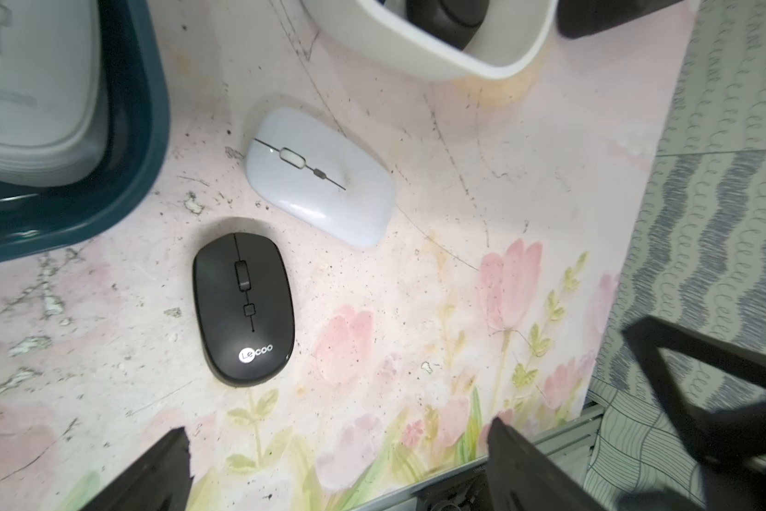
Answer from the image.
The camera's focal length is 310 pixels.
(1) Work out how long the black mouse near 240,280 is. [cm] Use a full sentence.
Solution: The real-world length of the black mouse near 240,280 comes to approximately 9.1 cm.
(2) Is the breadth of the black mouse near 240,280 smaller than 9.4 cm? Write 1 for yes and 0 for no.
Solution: 1
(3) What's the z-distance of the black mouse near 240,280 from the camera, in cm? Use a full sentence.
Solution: The range from the camera to the black mouse near 240,280 is 18.7 cm.
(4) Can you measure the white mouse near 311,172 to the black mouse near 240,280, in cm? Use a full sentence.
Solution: Measured point to point, the white mouse near 311,172 and the black mouse near 240,280 are 7.5 cm apart.
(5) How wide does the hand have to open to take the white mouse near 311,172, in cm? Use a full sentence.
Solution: The true width of the white mouse near 311,172 is 5.6 cm.
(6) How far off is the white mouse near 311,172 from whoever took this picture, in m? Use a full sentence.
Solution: The white mouse near 311,172 sits 0.190 m from the camera.
